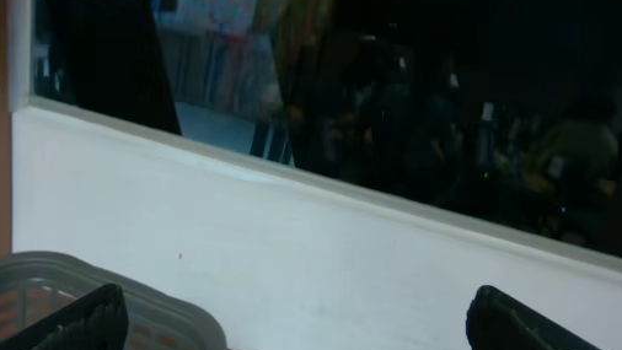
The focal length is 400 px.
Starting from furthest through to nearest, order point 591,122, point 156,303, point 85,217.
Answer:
point 85,217
point 591,122
point 156,303

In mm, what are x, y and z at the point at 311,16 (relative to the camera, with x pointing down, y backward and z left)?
(-244, -609, 0)

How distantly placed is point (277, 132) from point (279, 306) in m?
0.32

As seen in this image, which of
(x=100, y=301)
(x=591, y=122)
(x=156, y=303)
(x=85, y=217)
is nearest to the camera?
(x=100, y=301)

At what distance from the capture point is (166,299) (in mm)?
461

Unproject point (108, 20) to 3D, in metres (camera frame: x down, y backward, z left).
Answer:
(-0.261, -0.649, 0.341)

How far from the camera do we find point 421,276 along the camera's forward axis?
2.225 feet

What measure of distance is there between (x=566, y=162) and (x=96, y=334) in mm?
708

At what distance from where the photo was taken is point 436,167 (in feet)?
2.16

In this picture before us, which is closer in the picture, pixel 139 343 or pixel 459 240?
pixel 139 343

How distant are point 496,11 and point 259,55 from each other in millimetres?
357

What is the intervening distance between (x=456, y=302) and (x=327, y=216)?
0.26m

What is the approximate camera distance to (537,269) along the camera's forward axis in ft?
2.13

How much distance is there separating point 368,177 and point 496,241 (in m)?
0.22

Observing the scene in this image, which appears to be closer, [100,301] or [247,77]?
[100,301]

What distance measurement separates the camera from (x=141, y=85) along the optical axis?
26.62 inches

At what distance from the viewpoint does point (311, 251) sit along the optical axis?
0.69m

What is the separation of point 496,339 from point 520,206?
0.65 metres

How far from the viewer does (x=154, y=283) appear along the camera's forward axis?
2.452ft

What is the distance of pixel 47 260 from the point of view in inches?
18.46

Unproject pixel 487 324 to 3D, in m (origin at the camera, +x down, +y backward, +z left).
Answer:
(0.033, -0.089, -0.038)

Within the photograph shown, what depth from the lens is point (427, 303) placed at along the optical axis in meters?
0.69
